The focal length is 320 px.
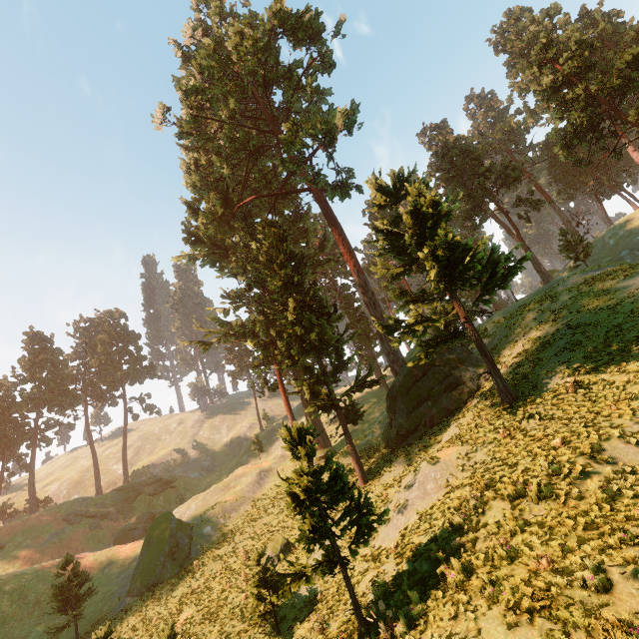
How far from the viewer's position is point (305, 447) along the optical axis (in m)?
10.3

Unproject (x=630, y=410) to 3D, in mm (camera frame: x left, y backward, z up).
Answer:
(-11065, -11367, -3250)

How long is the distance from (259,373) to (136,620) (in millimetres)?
19813

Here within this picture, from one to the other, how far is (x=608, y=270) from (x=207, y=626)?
37.0m

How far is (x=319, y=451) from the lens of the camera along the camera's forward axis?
120ft

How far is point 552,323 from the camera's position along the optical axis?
23.2 meters

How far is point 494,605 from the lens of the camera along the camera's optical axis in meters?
6.82

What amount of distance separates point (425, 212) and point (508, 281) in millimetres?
6461

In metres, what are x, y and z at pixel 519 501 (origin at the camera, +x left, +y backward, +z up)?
(-6.06, -9.68, -5.52)

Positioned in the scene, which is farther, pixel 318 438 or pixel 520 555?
pixel 318 438

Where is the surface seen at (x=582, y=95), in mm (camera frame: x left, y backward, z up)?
(-21628, -26266, 18427)

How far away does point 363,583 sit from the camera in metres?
12.9

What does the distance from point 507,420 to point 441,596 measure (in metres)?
9.76

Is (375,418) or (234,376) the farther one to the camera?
(234,376)

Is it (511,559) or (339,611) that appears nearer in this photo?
(511,559)

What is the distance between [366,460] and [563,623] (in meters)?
25.4

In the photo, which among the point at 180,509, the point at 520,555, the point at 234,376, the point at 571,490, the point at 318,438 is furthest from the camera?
the point at 234,376

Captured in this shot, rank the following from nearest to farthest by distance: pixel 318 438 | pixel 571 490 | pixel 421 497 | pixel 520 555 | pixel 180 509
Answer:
pixel 520 555 < pixel 571 490 < pixel 421 497 < pixel 318 438 < pixel 180 509

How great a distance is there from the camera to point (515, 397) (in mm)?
17172

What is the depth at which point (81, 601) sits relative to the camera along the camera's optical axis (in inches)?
973

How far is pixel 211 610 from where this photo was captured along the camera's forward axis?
18.5 meters

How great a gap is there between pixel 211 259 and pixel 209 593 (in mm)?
35857

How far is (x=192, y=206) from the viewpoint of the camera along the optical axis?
4322 centimetres
